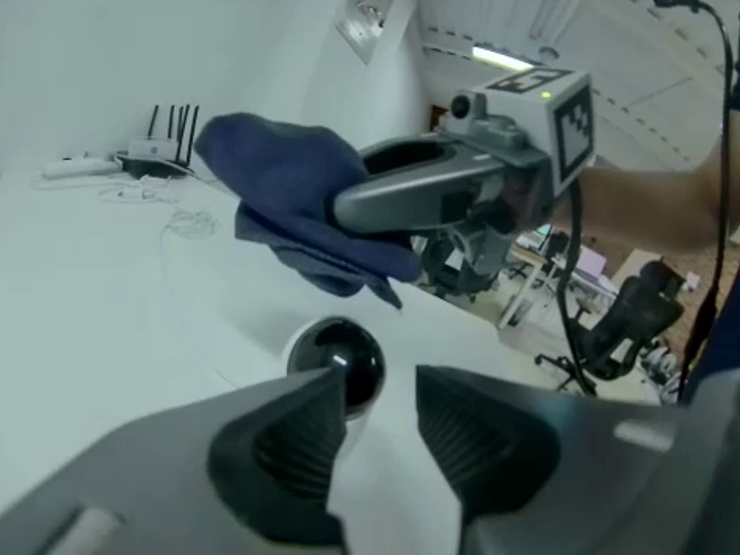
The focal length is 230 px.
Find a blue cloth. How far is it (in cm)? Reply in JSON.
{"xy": [286, 170], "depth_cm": 10.3}
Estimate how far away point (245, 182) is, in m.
0.099
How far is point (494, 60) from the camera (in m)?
1.817
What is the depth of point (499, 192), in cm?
13.1
